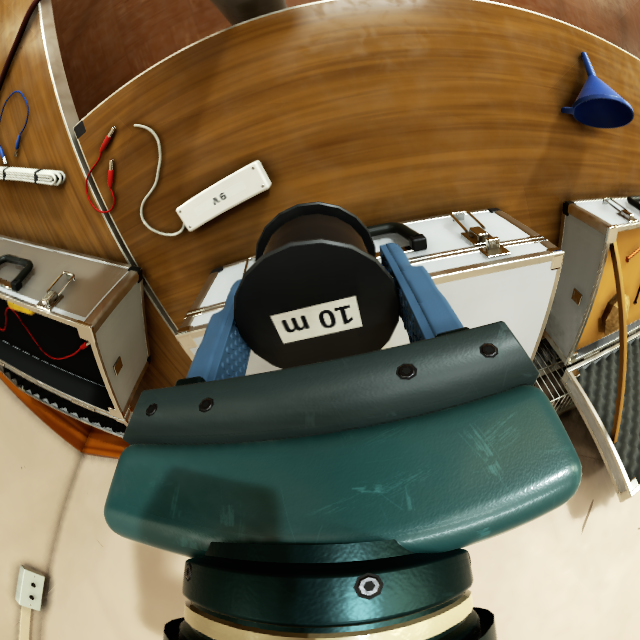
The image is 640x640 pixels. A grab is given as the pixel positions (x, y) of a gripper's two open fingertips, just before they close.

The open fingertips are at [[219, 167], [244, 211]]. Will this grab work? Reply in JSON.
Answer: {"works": true}

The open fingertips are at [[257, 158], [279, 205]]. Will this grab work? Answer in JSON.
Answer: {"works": false, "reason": "off_balance"}

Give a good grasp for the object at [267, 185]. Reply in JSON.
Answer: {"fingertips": [[212, 175], [234, 213]]}

